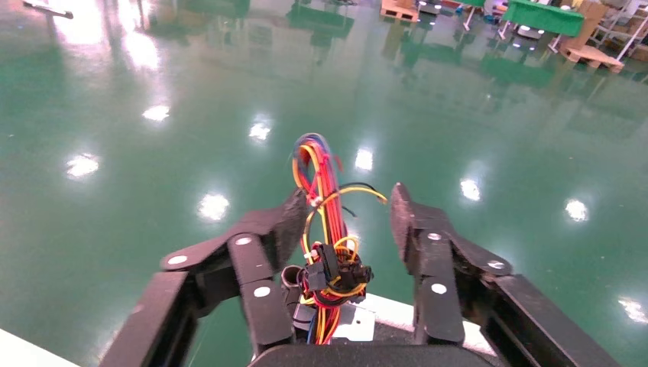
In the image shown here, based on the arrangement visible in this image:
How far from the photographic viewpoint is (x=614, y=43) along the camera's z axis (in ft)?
5.327
